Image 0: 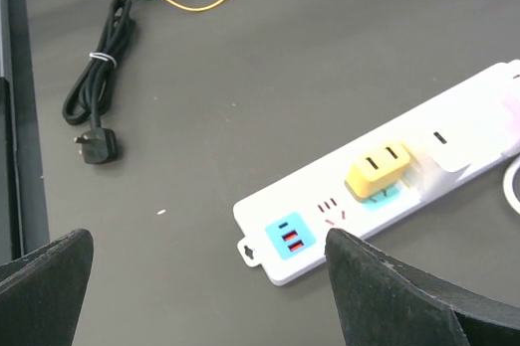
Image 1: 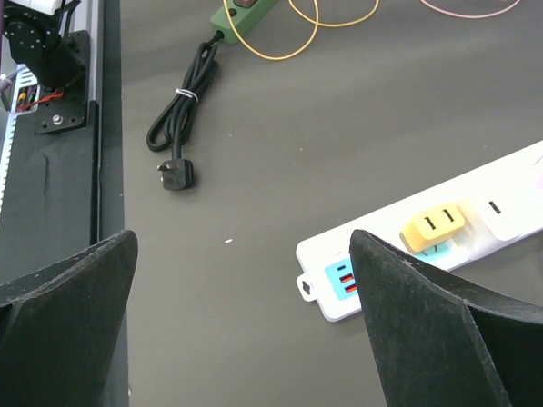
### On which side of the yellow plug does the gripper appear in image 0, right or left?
left

